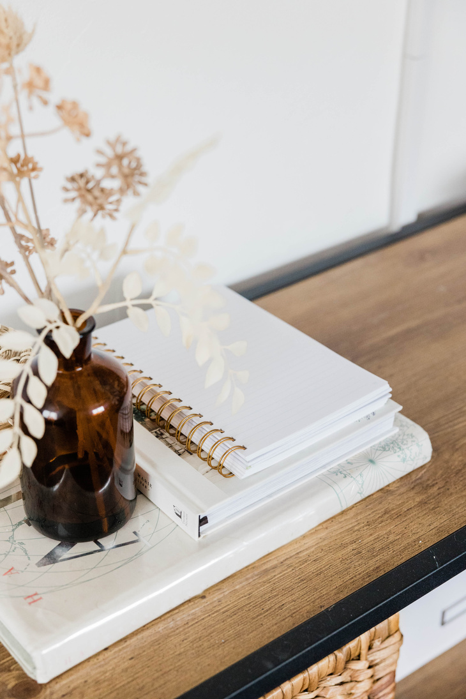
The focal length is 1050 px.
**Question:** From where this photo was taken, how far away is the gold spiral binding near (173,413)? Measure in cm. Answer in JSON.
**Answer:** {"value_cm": 71.3}

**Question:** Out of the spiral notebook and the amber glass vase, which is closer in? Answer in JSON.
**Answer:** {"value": "amber glass vase"}

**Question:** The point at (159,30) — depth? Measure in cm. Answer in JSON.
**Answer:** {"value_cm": 82.0}

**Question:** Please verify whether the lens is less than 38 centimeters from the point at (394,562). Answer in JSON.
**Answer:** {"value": false}

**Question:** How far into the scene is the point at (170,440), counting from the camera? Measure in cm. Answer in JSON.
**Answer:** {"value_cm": 71.8}

